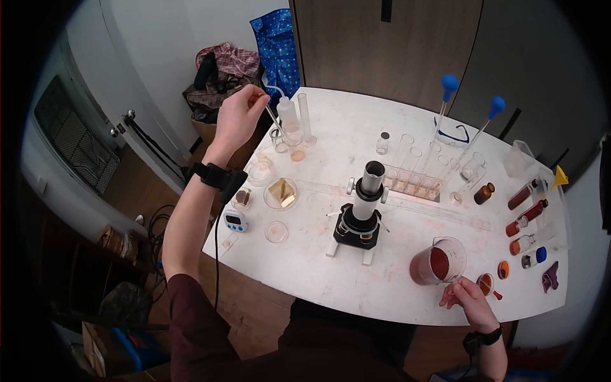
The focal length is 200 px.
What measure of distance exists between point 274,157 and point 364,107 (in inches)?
16.31

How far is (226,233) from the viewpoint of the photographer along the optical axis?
48.7 centimetres

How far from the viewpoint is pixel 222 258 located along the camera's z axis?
45.7cm

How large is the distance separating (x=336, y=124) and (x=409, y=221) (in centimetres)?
42.1

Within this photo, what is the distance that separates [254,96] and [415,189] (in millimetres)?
482

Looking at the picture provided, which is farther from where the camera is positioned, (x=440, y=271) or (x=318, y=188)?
(x=318, y=188)

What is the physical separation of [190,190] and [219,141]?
0.097 meters

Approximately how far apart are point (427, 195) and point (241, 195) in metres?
0.536

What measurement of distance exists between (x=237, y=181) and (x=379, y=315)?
42.3 centimetres

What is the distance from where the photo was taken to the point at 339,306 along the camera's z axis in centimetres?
38.2

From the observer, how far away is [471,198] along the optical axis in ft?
1.601

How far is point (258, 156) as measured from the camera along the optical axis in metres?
0.629

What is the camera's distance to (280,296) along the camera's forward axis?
3.434ft

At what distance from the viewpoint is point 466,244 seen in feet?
1.396

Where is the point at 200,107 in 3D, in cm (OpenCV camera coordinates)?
(-85.2, -57.1, 114.8)

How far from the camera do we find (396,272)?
16.30 inches

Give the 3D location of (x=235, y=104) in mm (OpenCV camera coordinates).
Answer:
(-148, -145, 306)

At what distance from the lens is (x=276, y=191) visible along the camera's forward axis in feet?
1.660

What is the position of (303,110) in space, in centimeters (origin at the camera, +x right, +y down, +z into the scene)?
(-4.4, -21.9, 54.3)
